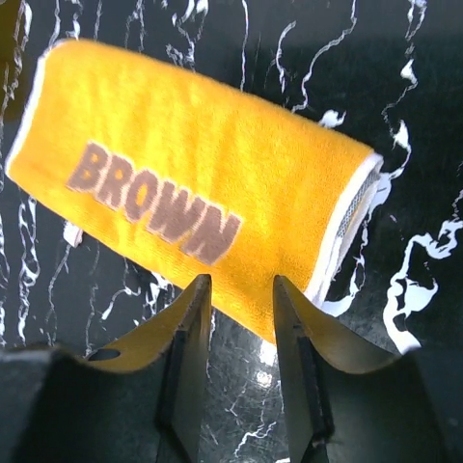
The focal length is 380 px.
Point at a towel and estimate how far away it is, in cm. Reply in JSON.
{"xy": [195, 193], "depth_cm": 24.1}
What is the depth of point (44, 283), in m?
0.345
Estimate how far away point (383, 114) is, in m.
0.205
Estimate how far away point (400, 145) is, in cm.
20.1
